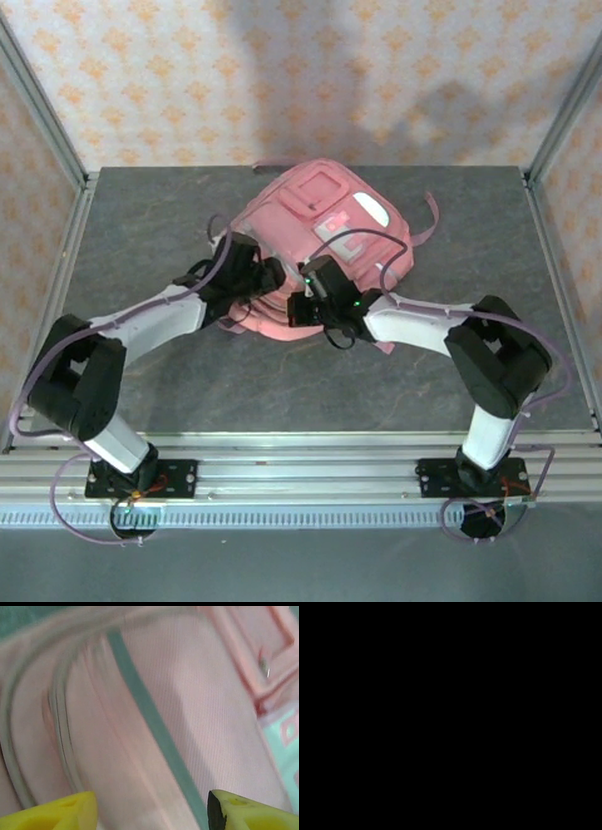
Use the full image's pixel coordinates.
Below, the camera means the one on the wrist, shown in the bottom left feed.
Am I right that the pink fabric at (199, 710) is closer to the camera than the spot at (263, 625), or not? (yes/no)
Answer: Yes.
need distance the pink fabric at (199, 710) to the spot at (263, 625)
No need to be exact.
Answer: Around 6 inches.
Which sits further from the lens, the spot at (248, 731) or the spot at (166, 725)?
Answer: The spot at (248, 731).
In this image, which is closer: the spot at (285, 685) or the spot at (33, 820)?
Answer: The spot at (33, 820).
